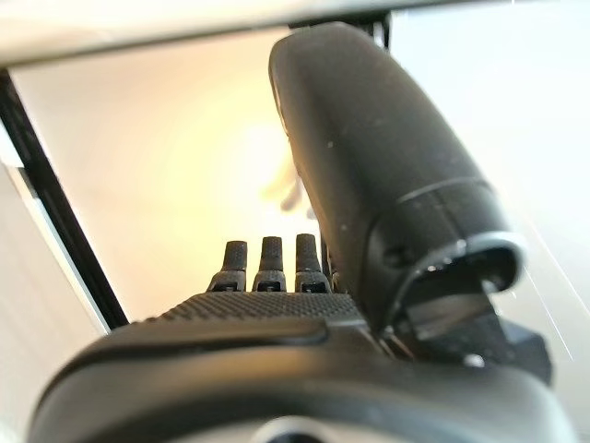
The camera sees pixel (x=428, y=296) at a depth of 53 mm.
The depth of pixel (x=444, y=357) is 49 mm.
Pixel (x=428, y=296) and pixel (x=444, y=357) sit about 10 mm from each other.
